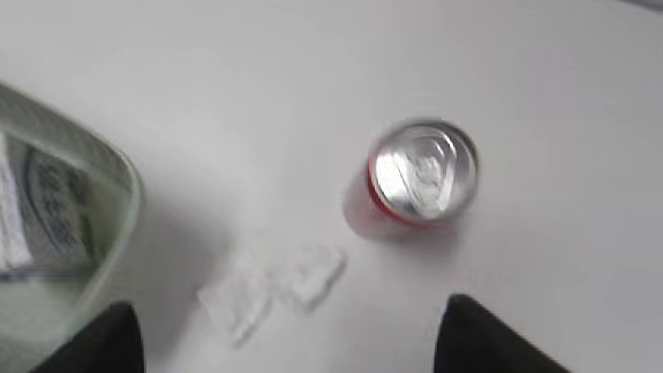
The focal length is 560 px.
**By how much should the gripper move forward to bring its tips level with the milk @ (6,210) (cm)?**
18.3cm

**Operator question: is the milk @ (6,210) to the gripper's left in this view?**
yep

